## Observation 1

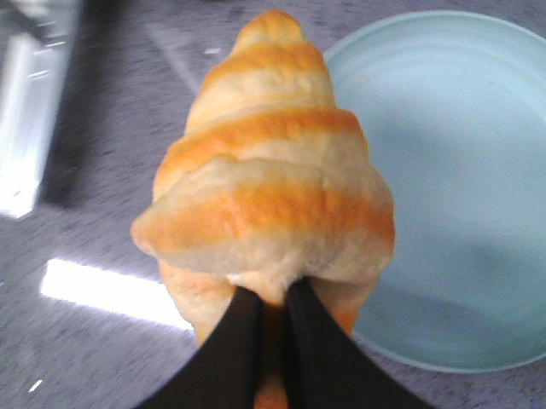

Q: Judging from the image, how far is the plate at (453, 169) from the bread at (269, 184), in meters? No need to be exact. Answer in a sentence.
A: The Euclidean distance from the plate at (453, 169) to the bread at (269, 184) measures 0.19 m.
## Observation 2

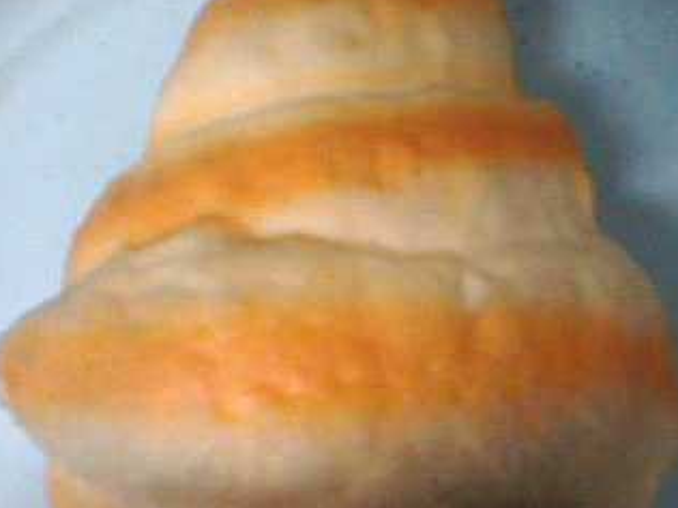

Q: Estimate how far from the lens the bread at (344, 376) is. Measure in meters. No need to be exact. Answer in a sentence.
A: Relative to the camera, the bread at (344, 376) sits at a depth of 0.10 m.
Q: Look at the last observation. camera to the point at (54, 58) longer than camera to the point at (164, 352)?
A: Yes
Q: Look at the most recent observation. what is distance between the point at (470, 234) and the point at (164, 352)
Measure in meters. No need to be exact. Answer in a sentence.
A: Measured in 3D, the distance from the point at (470, 234) to the point at (164, 352) is 0.04 m.
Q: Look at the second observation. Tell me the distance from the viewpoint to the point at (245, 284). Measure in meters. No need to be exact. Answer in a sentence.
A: The point at (245, 284) appears at a camera distance of 0.11 m.
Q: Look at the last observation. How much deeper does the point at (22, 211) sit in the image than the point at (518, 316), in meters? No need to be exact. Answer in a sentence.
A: Measured from the camera, the point at (22, 211) sits behind the point at (518, 316) by 0.05 m.
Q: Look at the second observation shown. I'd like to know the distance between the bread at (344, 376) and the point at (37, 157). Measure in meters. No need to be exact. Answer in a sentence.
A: The direct distance between the bread at (344, 376) and the point at (37, 157) works out to 0.08 m.
